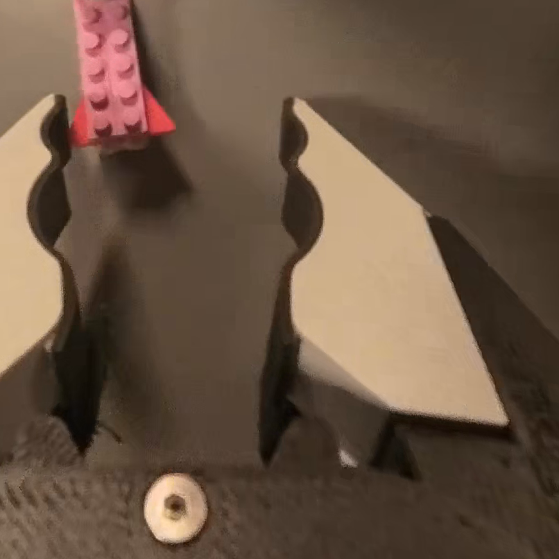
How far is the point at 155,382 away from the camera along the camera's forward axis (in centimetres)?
14.6

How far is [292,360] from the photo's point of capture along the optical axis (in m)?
0.079

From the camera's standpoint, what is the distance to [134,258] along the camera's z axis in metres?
0.145

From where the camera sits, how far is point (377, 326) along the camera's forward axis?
8.0cm

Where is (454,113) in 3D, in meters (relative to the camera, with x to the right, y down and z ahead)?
(0.052, -0.052, 0.163)

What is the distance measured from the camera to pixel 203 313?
14.8 centimetres

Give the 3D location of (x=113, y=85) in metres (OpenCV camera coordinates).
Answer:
(-0.045, -0.052, 0.128)

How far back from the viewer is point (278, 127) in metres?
0.153

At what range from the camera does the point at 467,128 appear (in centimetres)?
16.3

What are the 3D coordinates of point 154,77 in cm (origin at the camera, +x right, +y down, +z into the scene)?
(-3.8, -6.2, 14.6)

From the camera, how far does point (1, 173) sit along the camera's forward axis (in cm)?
9.1

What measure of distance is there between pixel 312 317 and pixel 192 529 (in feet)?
0.104

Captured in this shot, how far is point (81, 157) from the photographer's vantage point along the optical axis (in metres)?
0.142
